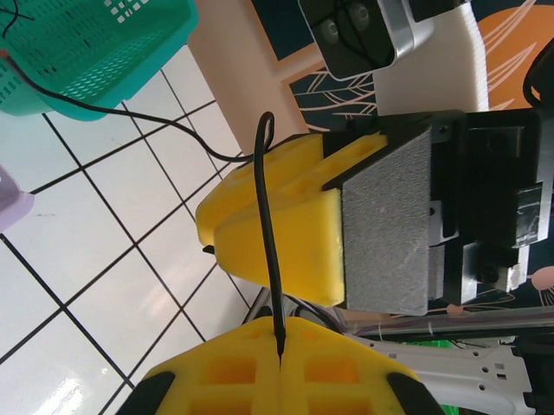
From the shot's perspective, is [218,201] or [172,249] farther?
[172,249]

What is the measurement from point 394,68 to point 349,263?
0.292 feet

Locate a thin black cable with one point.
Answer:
(268, 233)

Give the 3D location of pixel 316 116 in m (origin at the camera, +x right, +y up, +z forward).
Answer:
(0.073, 0.166, 0.609)

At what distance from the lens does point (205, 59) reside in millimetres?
601

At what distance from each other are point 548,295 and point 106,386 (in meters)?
0.753

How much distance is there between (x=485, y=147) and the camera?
0.113m

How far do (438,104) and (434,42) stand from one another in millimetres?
23

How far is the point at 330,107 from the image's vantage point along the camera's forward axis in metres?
0.593

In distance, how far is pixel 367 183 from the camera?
9.5cm

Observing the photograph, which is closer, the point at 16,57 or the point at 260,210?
the point at 260,210

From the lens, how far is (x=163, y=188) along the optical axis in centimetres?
44.7

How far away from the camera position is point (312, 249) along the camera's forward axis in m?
0.093

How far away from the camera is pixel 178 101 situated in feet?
1.674

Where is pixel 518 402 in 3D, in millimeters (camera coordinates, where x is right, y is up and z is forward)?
(233, -185, 325)

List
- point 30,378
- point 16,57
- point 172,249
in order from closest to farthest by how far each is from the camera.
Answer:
point 16,57, point 30,378, point 172,249

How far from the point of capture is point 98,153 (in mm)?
378

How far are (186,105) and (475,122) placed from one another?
47.5cm
